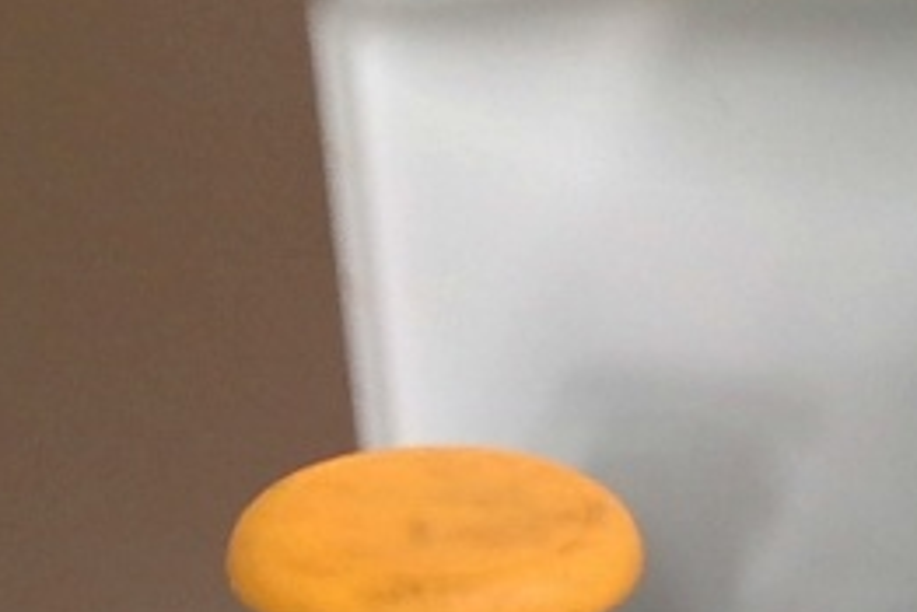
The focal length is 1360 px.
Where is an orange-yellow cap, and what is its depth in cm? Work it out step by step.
Pixel: (425, 564)
Edge pixels: (229, 570), (638, 570)
Span in the image = 638 - 229 = 409 px
Actual span ≈ 3.8 cm
Depth = focal length × actual span / span in the image = 1360 × 3.8 / 409 = 12.6 cm
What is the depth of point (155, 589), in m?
0.481
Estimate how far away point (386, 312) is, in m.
0.207
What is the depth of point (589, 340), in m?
0.202
